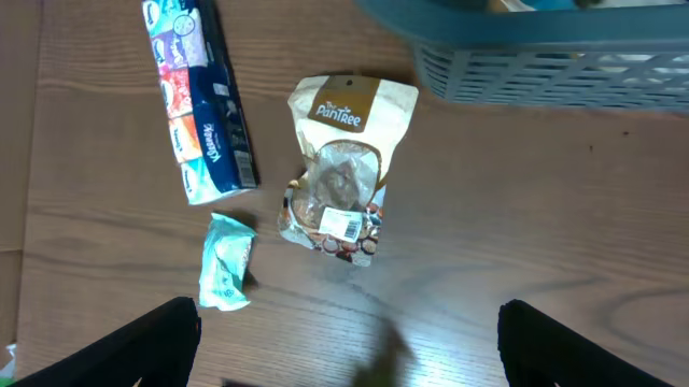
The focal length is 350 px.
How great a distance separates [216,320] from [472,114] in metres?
0.427

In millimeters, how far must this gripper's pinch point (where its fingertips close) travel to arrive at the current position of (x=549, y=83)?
262

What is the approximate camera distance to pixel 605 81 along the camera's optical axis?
249 mm

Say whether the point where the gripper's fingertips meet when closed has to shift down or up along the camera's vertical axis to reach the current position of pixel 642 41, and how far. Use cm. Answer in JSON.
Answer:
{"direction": "up", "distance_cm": 9.4}

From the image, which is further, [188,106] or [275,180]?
[275,180]

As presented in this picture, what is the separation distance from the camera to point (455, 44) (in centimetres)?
15.0

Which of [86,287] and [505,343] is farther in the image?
[86,287]

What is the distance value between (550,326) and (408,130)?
1.213 feet

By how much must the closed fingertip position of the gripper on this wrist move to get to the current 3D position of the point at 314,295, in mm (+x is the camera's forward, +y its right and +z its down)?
(355, -41, 97)

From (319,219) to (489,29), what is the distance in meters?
0.297

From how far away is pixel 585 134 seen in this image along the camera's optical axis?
0.392 metres

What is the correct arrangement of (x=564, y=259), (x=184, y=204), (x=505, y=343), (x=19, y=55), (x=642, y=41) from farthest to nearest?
(x=19, y=55) > (x=184, y=204) > (x=564, y=259) > (x=642, y=41) > (x=505, y=343)

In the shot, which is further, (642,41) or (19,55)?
(19,55)

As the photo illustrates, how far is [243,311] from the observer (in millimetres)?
469

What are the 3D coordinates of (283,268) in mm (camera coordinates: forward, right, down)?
(458, -83, 97)

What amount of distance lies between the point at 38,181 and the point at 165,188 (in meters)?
0.221

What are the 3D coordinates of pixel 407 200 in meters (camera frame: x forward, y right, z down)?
(0.428, 0.073, 0.008)

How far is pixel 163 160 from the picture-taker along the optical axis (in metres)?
0.490

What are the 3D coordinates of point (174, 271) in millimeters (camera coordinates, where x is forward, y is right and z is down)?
(487, -241, 109)

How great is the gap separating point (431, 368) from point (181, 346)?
40.6 centimetres

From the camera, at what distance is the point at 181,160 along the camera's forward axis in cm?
42.2

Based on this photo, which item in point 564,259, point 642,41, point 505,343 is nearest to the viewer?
point 505,343

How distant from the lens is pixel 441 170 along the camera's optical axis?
42.1 cm

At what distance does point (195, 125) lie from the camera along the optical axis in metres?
0.411

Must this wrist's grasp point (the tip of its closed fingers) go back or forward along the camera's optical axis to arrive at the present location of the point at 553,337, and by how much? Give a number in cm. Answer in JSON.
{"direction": "back", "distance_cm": 2.4}

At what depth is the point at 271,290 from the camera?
1.513ft

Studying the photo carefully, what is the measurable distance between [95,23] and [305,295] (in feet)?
1.645
